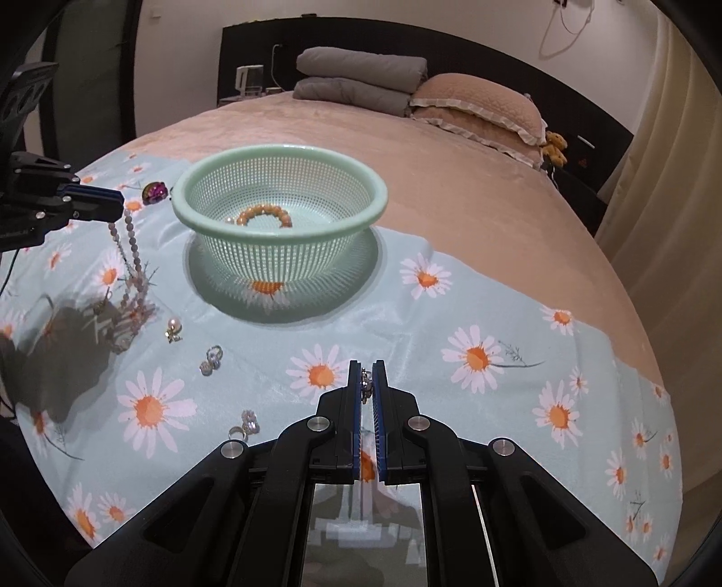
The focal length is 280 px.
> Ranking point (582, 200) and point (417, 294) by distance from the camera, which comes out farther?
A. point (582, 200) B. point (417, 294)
A
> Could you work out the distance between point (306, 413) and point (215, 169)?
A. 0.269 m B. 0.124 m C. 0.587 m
A
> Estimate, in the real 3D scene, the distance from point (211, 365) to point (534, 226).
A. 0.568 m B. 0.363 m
A
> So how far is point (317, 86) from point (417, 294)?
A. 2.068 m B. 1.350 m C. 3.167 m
B
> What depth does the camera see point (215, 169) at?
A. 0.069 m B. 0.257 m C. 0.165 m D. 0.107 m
B
